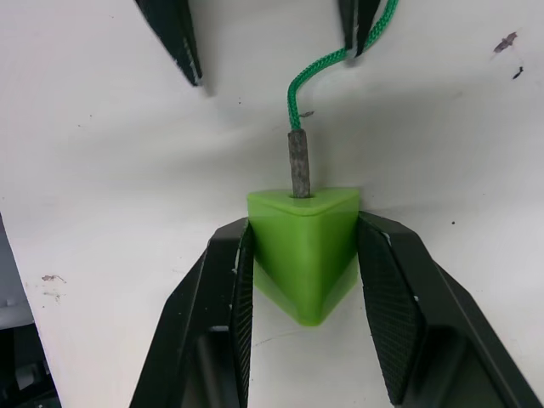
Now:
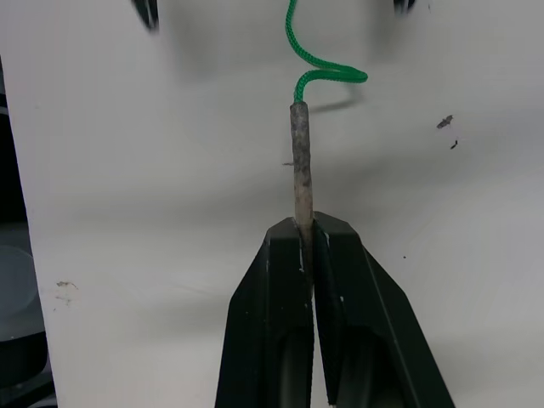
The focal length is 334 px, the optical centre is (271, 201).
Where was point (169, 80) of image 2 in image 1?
[141, 21]
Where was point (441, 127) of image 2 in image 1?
[500, 51]
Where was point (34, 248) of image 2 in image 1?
[11, 240]
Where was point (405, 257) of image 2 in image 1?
[453, 224]
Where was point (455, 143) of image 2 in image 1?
[519, 70]
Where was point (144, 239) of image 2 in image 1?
[133, 221]
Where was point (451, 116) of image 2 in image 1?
[515, 34]
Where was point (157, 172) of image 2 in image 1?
[139, 140]
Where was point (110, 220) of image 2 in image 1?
[91, 202]
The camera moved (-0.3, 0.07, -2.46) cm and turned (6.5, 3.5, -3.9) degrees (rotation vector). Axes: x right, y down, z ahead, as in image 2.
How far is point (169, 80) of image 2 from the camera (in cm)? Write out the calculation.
Same point in image 1: (141, 21)
Lens distortion: small
With the camera's turn undone = (141, 21) rotated by (-6.5, -3.5, 3.9) degrees = (136, 55)
Parallax in x = 136 - 169 = -33 px
Pixels from centre = 136 - 271 = -135 px
Depth = (focal length × move right - pixels from centre × move ahead) / parallax = (334 × (-0.3) - (-135) × (-2.46)) / (-33) = (-100.2 - 332.1) / (-33) = -432.3 / (-33) = 13.1 cm
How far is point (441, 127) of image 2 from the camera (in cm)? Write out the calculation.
Same point in image 1: (500, 51)
Lens distortion: small
With the camera's turn undone = (500, 51) rotated by (-6.5, -3.5, 3.9) degrees = (471, 113)
Parallax in x = 471 - 441 = 30 px
Pixels from centre = 471 - 271 = 200 px
Depth = (focal length × move right - pixels from centre × move ahead) / parallax = (334 × (-0.3) - 200 × (-2.46)) / 30 = (-100.2 - (-492)) / 30 = 391.8 / 30 = 13.1 cm
